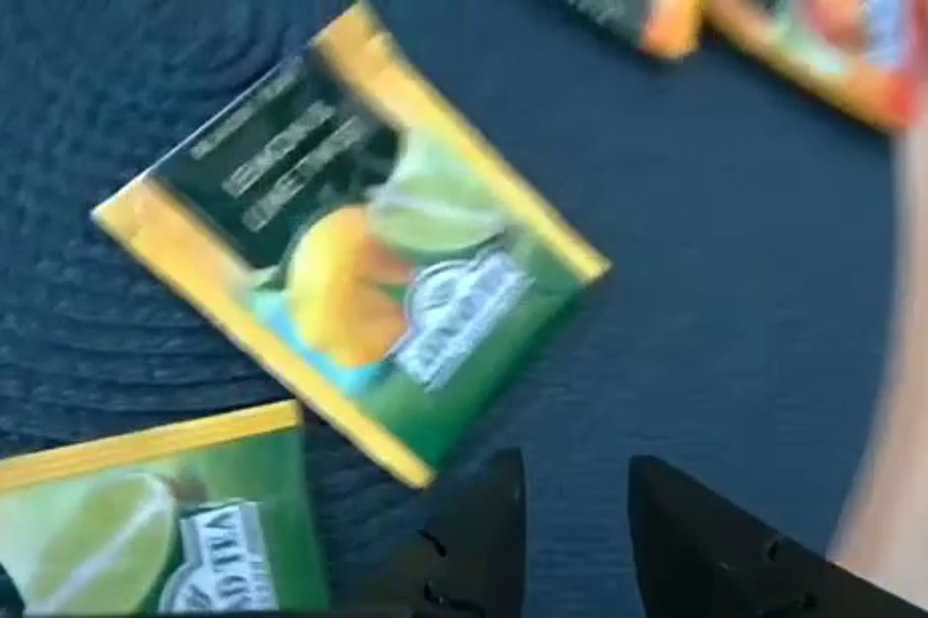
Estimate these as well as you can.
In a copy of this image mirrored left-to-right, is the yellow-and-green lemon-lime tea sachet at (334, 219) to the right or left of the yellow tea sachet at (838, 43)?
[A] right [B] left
A
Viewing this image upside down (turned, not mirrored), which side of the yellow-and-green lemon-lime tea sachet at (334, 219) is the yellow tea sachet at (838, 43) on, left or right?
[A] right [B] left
B
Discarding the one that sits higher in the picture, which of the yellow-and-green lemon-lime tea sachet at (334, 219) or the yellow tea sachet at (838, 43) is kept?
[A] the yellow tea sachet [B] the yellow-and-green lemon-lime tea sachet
B
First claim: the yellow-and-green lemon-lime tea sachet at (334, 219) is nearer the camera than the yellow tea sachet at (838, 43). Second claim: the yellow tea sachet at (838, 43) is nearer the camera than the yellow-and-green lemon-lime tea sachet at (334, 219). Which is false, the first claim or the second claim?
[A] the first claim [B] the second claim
B
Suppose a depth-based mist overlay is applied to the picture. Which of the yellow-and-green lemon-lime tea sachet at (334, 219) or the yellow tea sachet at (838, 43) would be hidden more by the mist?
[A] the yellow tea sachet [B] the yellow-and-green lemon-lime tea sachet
A
